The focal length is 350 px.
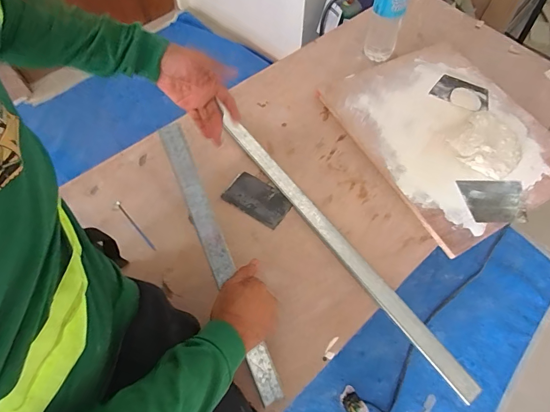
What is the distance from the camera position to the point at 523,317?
1.249 meters

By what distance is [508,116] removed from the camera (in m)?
0.807

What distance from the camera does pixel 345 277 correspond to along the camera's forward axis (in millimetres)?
652

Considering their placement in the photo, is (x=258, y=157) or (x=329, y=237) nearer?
(x=329, y=237)

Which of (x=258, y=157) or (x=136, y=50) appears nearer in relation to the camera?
(x=136, y=50)

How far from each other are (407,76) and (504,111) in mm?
242

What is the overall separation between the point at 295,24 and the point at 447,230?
1465 mm

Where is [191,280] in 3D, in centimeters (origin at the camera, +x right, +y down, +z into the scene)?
(-15.1, 13.6, 65.5)

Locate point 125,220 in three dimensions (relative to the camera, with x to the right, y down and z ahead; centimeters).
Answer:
(-29.2, 2.8, 71.1)

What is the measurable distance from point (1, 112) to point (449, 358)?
2.154 feet

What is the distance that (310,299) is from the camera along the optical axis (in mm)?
633

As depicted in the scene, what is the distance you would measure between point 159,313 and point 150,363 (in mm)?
73

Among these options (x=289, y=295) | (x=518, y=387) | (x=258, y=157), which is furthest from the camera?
(x=518, y=387)

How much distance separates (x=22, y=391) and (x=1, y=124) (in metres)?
0.212

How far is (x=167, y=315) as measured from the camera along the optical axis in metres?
0.535

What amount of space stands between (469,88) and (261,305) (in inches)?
29.05

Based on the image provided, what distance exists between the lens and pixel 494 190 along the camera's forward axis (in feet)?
2.340

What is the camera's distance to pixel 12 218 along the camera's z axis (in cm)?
27.2

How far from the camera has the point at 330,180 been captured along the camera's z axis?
757mm

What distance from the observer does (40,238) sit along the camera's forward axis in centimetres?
30.1

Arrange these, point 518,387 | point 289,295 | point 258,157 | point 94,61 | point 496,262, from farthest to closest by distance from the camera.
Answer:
1. point 496,262
2. point 518,387
3. point 258,157
4. point 289,295
5. point 94,61

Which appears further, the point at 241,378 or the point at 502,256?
the point at 502,256

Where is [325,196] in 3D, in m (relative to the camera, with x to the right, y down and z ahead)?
(0.106, -0.020, 0.737)
